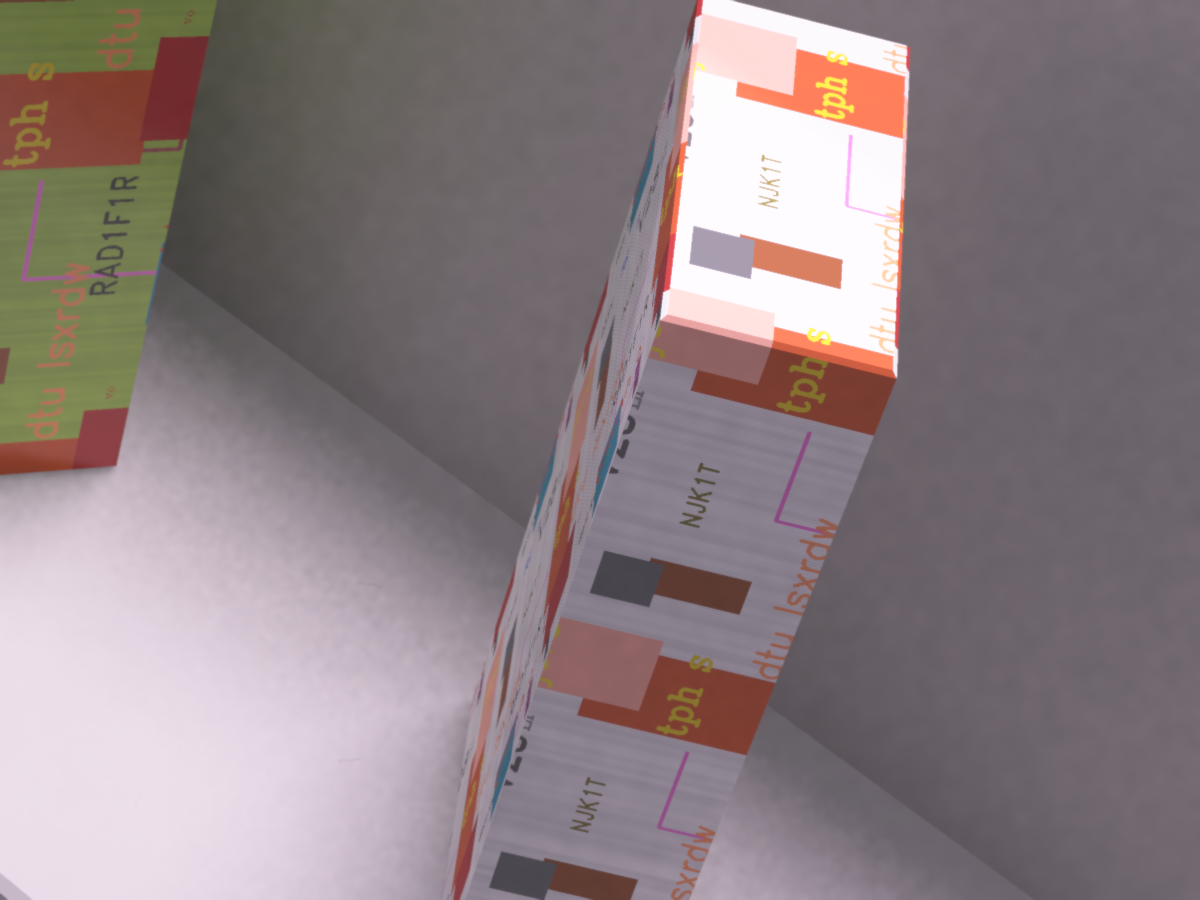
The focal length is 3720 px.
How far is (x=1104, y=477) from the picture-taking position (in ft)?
2.210

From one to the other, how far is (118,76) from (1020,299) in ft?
0.557

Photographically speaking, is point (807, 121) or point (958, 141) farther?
point (958, 141)

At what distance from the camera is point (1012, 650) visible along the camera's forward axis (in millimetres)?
705

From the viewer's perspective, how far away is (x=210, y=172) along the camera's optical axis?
2.573 ft

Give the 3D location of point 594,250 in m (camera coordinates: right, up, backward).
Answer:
(-0.001, 0.039, -0.726)

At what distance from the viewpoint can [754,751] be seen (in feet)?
2.433

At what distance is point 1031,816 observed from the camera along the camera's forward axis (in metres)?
0.721

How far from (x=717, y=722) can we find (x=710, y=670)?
1.2cm

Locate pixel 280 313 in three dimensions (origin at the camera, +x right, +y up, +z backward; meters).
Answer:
(-0.068, 0.029, -0.790)

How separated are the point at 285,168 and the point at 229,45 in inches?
1.09

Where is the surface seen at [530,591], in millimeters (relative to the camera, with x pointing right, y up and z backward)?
(-12, -25, -662)

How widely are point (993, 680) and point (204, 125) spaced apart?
205mm

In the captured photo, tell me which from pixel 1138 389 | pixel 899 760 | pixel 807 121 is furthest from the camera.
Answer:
pixel 899 760

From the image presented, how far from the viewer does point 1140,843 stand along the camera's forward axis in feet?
2.320

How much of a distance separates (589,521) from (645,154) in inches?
5.45

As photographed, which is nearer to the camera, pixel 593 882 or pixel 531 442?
pixel 593 882

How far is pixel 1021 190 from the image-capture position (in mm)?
657

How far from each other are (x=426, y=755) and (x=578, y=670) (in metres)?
0.122

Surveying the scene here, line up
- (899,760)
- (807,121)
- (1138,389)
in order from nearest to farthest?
1. (807,121)
2. (1138,389)
3. (899,760)

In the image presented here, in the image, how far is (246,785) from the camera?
70.2 centimetres

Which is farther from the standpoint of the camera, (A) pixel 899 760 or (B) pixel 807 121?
(A) pixel 899 760

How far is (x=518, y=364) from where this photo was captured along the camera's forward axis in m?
0.753
